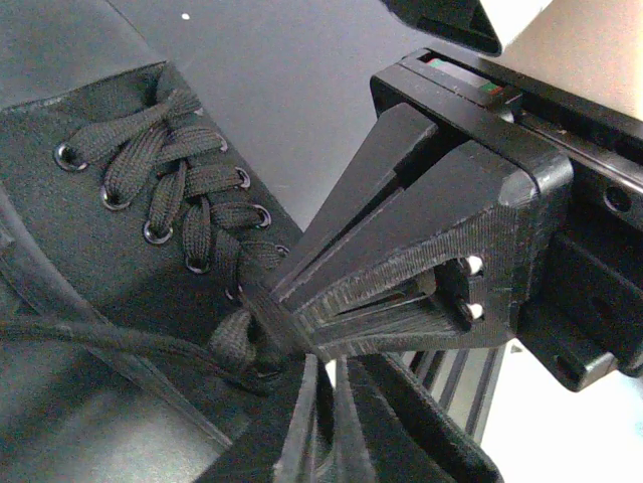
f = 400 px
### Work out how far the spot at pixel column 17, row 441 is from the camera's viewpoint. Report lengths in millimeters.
117

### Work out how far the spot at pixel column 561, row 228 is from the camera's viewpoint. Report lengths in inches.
3.5

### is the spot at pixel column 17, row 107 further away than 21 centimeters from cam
No

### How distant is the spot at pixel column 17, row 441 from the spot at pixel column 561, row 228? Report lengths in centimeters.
16.0

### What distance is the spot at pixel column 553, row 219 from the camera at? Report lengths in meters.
0.084

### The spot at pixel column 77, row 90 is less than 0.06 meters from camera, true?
No

